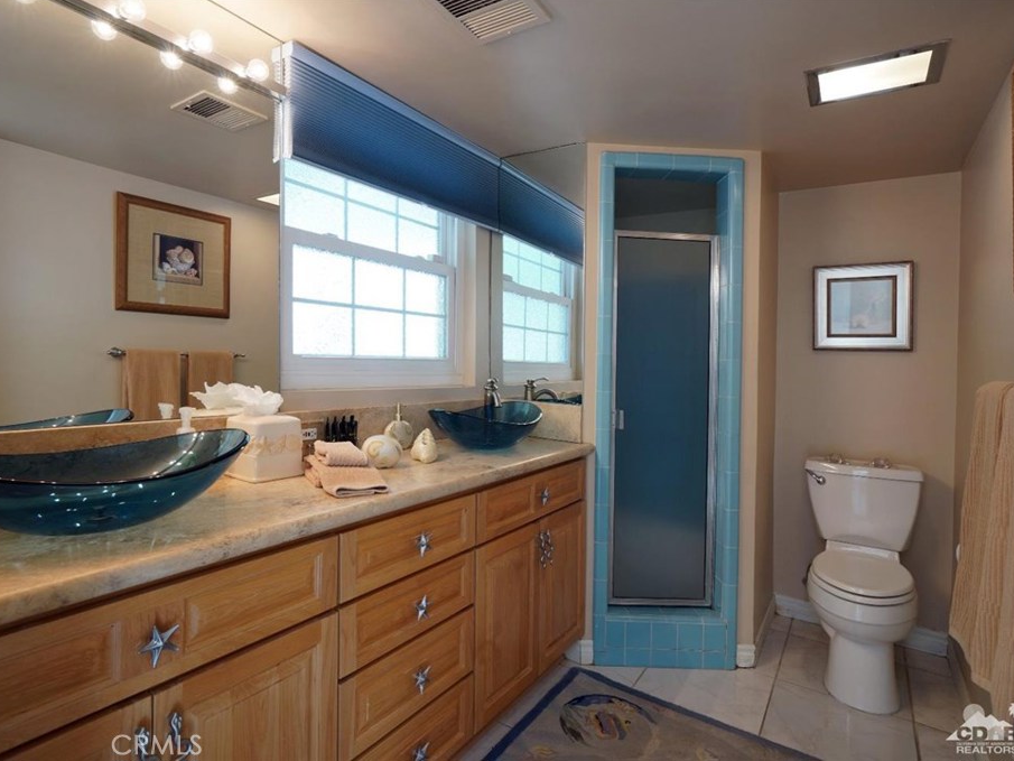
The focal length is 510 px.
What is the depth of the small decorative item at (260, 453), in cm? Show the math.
Endpoints: (227, 470), (302, 470)
Real size ≈ 20.7 cm
Size in the image = 302 - 227 = 75 px
Depth = focal length × real size / size in the image = 510 × 20.7 / 75 = 140.8 cm
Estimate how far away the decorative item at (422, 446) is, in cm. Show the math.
Endpoints: (426, 428), (426, 463)
Real size ≈ 11.4 cm
Size in the image = 463 - 428 = 35 px
Depth = focal length × real size / size in the image = 510 × 11.4 / 35 = 166.1 cm
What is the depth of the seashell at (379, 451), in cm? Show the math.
Endpoints: (361, 448), (402, 448)
Real size ≈ 12.6 cm
Size in the image = 402 - 361 = 41 px
Depth = focal length × real size / size in the image = 510 × 12.6 / 41 = 156.7 cm
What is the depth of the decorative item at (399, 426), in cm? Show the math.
Endpoints: (400, 403), (384, 434)
Real size ≈ 13.2 cm
Size in the image = √((400 - 384)² + (434 - 403)²) = 35 px
Depth = focal length × real size / size in the image = 510 × 13.2 / 35 = 192.3 cm
